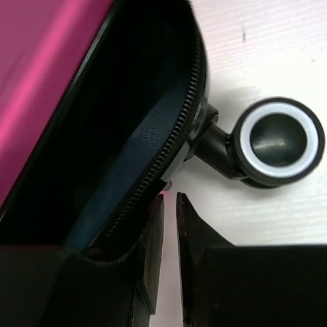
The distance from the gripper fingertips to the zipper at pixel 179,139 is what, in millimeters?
45 mm.
